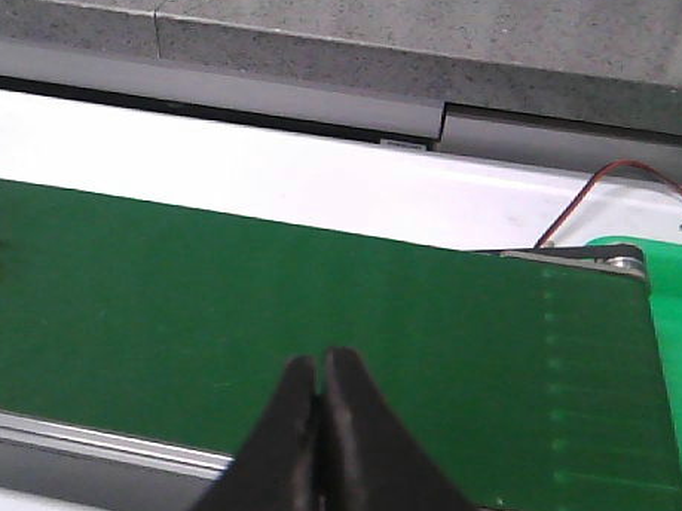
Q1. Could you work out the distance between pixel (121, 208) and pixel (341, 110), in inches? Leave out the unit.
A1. 9.2

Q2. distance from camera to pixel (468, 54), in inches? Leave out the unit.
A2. 20.6

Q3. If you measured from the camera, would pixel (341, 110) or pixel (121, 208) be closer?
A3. pixel (121, 208)

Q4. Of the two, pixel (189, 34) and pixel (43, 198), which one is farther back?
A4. pixel (189, 34)

